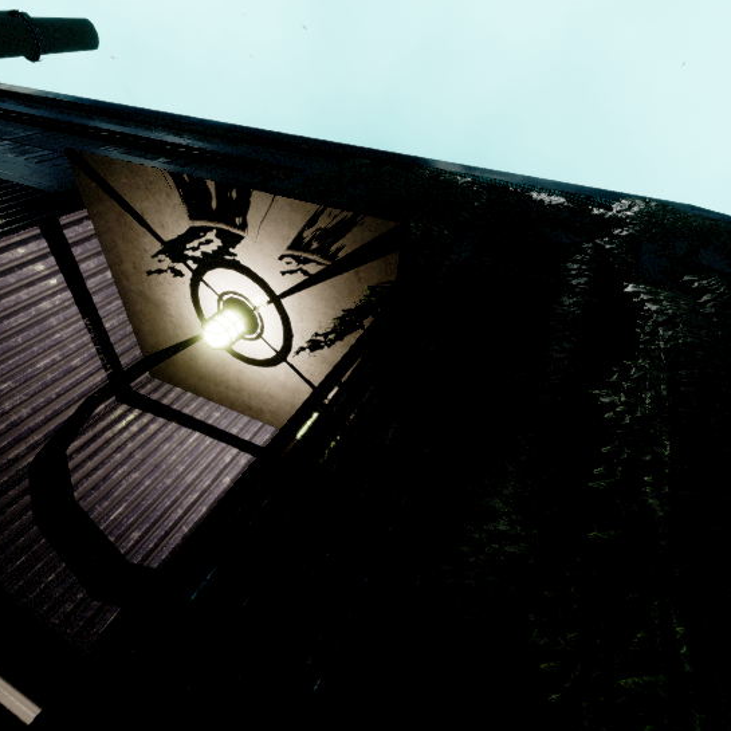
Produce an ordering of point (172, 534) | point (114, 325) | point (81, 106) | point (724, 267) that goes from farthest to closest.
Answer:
point (81, 106), point (114, 325), point (172, 534), point (724, 267)

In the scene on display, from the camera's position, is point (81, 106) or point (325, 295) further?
point (81, 106)

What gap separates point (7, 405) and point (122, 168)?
2298mm

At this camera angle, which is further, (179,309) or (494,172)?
(494,172)

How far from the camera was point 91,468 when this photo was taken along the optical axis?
4.14m

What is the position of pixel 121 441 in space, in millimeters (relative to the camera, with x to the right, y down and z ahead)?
(-2526, 794, 4410)

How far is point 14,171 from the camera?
4.60 m

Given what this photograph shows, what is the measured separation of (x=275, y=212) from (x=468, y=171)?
111 inches

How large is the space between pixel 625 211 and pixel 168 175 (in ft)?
12.7

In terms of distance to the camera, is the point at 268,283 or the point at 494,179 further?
the point at 494,179

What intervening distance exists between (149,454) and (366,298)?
2.93 m

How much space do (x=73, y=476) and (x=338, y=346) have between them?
9.47 ft

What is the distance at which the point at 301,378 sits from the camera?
13.1 ft

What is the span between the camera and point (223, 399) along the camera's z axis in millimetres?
4775

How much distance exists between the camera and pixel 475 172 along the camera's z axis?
4.90m

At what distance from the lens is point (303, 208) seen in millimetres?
2943

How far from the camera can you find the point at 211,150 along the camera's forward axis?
5.55 metres

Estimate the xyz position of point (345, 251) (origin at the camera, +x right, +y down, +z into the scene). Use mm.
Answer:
(-143, -781, 2991)

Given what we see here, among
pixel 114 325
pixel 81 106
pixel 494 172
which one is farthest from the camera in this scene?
pixel 81 106

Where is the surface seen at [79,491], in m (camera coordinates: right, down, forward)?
(-2.65, 1.17, 3.94)

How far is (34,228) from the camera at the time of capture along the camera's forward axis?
3582mm

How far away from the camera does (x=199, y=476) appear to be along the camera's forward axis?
4125mm

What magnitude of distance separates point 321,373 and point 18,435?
2.86 metres
